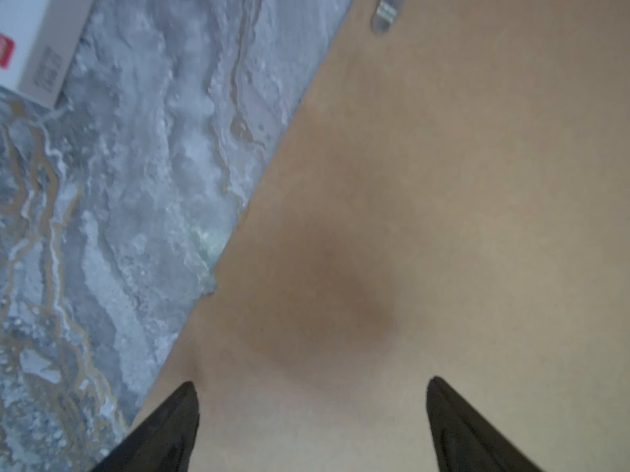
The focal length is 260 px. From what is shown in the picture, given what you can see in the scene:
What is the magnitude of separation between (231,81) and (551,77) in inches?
5.47

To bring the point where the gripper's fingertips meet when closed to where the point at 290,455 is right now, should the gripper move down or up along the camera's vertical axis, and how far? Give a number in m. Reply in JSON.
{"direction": "down", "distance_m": 0.037}

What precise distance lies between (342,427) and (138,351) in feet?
0.299

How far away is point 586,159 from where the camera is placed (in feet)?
0.410

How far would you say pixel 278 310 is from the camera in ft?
0.360

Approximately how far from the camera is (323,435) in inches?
4.53

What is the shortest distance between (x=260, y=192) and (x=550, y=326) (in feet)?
0.485

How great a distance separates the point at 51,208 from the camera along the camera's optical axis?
0.097 meters

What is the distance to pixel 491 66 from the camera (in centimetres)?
11.7

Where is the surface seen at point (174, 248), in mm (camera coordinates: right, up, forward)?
(-55, -5, 103)

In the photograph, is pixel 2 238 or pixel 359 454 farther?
pixel 359 454

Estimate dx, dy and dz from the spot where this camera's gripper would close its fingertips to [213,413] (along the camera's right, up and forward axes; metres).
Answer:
(-0.040, -0.016, 0.016)

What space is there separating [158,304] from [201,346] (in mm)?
23

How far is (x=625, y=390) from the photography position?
13.4 centimetres

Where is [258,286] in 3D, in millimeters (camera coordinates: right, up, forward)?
(-23, -20, 108)

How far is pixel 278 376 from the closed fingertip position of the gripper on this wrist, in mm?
23

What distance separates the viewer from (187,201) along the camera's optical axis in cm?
10.3

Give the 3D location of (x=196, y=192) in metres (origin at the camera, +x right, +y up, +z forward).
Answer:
(-0.046, 0.016, 0.103)

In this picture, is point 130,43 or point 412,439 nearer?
point 130,43

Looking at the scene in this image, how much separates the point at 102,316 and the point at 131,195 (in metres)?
0.046

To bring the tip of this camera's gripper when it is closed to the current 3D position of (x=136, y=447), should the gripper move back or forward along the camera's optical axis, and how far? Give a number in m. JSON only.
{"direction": "back", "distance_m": 0.028}

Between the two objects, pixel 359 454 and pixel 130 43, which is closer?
pixel 130 43

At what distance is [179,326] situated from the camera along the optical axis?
10.5cm

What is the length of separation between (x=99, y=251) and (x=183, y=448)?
0.072 meters

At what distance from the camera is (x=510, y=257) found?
4.82 inches
